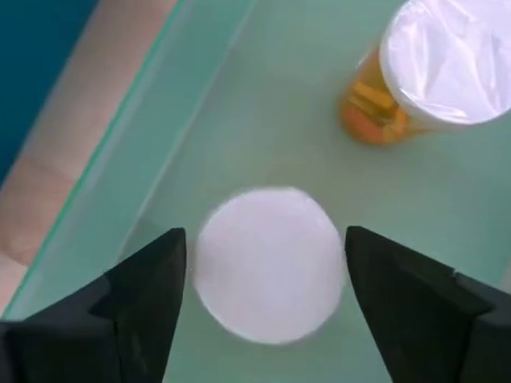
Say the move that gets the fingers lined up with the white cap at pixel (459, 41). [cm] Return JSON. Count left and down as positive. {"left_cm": -5.4, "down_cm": -5.9}
